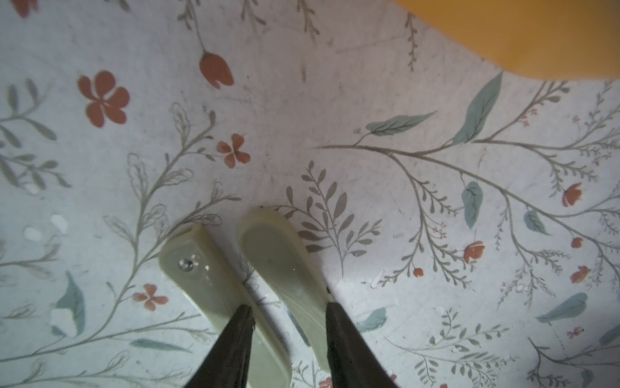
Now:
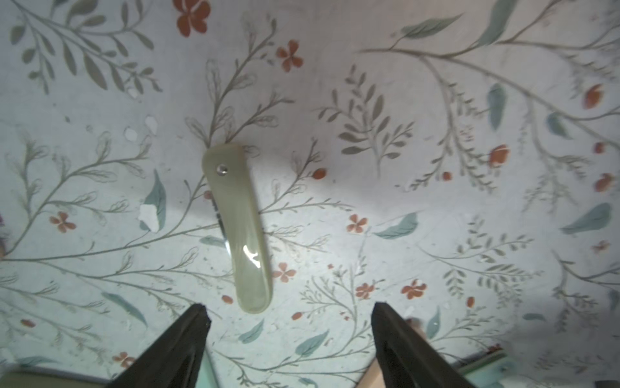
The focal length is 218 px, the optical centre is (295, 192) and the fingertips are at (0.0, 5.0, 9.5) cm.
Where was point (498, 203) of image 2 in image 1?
[472, 296]
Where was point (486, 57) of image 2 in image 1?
[461, 156]
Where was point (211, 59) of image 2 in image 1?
[134, 152]
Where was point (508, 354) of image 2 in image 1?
out of view
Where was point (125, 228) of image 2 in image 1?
[33, 334]
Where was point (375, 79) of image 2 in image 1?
[336, 176]
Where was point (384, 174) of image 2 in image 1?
[348, 271]
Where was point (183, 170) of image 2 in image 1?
[104, 271]
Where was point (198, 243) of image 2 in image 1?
[128, 346]
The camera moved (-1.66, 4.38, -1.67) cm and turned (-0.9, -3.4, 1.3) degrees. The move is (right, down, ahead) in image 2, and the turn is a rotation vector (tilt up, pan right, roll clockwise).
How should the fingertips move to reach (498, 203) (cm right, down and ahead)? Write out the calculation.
In image 1: (472, 296)
Lens distortion: small
Corrected for the turn = (472, 296) rotated by (0.9, 3.4, -1.3) degrees = (496, 293)
Disparity in y = 293 − 203 = 90 px
Pixels from centre = 293 − 192 = 101 px
Depth = (focal length × move down − pixels from centre × move ahead) / disparity = (218 × 4.38 − 101 × (-1.67)) / 90 = (954.84 − (-168.67)) / 90 = 1123.51 / 90 = 12.5 cm
Right of the camera ≈ 11.8 cm
Down from the camera ≈ 0.6 cm
From the fingertips = (right, down, depth) − fingertips = (11.8, 0.6, 12.5) − (0.0, 5.0, 9.5) = (11.8, -4.4, 3.0) cm
Would closing now pinch that exact spot? no
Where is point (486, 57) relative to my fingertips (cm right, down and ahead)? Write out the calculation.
In image 1: (461, 156)
Lens distortion: small
Corrected for the turn = (461, 156) rotated by (0.9, 3.4, -1.3) degrees = (482, 146)
Disparity in y = 146 − 57 = 89 px
Pixels from centre = 146 − 192 = -46 px
Depth = (focal length × move down − pixels from centre × move ahead) / disparity = (218 × 4.38 − (-46) × (-1.67)) / 89 = (954.84 − 76.82) / 89 = 878.02 / 89 = 9.9 cm
Right of the camera ≈ 8.7 cm
Down from the camera ≈ -5.8 cm
From the fingertips = (right, down, depth) − fingertips = (8.7, -5.8, 9.9) − (0.0, 5.0, 9.5) = (8.7, -10.8, 0.4) cm
Would closing now pinch that exact spot? no
